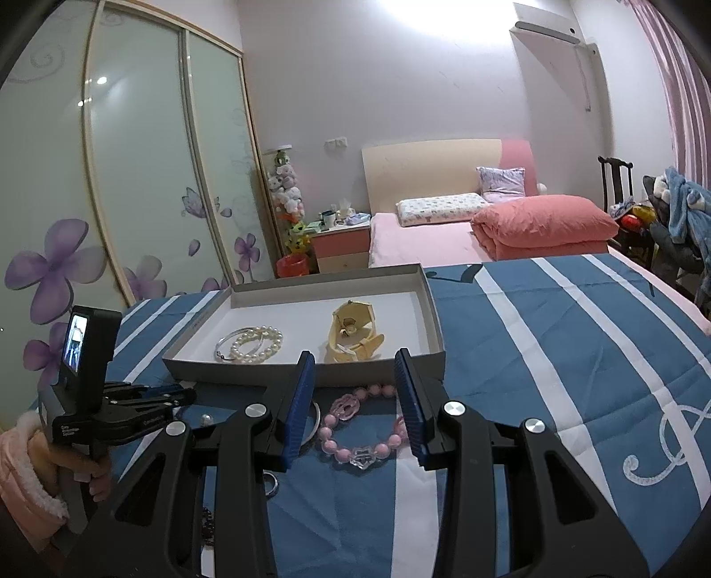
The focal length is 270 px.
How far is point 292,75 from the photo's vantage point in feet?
5.818

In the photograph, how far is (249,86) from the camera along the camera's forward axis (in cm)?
181.8

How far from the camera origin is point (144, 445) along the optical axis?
0.186 meters

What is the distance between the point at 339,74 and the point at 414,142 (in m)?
0.870

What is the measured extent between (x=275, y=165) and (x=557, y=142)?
8.270 ft

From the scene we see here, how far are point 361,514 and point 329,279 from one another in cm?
33.8

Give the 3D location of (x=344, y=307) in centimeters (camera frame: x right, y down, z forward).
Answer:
(-1.3, 2.1, 31.5)

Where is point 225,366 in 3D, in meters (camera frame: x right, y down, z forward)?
(-0.135, 0.080, 0.253)

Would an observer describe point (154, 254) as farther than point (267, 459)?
Yes

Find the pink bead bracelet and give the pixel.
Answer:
(360,427)

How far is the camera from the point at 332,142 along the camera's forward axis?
2027 mm

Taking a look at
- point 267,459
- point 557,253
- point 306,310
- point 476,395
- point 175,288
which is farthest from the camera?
point 175,288

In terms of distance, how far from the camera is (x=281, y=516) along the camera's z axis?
0.448 ft

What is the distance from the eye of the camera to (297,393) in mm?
90

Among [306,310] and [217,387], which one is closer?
[217,387]

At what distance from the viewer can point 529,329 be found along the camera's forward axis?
0.267 meters

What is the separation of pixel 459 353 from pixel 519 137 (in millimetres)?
2429

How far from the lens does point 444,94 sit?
5.703 feet
